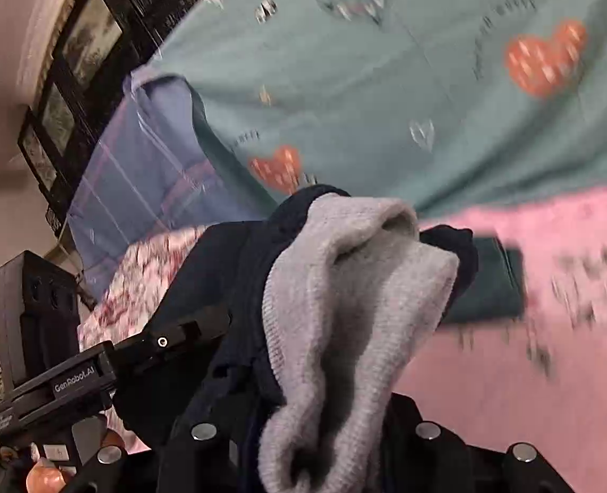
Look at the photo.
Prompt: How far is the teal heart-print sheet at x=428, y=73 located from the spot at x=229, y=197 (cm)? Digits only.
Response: 54

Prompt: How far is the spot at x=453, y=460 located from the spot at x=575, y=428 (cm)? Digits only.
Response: 27

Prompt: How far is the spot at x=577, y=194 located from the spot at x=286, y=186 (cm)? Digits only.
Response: 61

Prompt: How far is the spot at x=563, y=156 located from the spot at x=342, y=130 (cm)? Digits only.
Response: 41

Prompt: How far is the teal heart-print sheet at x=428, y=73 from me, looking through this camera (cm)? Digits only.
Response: 46

